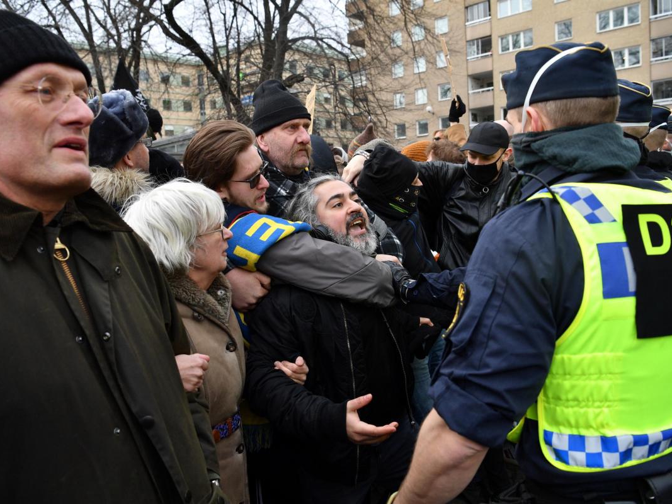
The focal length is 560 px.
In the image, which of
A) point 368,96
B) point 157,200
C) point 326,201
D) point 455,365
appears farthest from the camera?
point 368,96

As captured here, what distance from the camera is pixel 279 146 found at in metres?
3.35

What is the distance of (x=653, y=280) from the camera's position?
1.45 meters

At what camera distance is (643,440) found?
1.48 metres

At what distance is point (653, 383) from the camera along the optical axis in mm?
1491

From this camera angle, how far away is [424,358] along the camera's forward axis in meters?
3.43

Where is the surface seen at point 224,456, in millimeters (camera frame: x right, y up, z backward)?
(-440, -807, -2209)

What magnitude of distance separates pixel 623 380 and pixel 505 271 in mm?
426

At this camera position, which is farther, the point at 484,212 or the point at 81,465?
the point at 484,212

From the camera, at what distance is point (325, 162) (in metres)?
4.18

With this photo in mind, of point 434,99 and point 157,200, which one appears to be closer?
point 157,200

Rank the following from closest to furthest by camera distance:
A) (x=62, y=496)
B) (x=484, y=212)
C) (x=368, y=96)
(x=62, y=496), (x=484, y=212), (x=368, y=96)

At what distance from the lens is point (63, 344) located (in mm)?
1302

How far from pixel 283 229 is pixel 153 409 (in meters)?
1.14

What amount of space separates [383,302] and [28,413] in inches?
59.9

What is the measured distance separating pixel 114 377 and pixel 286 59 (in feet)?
49.3

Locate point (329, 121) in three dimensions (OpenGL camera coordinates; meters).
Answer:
(-0.16, 3.33, -14.27)

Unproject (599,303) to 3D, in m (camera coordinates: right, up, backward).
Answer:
(0.68, -0.13, -1.42)

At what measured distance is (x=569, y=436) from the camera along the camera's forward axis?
4.90 feet

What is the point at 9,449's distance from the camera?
3.92ft

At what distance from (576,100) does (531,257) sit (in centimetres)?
51

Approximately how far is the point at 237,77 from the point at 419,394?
11737 mm

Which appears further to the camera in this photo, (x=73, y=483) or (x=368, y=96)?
(x=368, y=96)
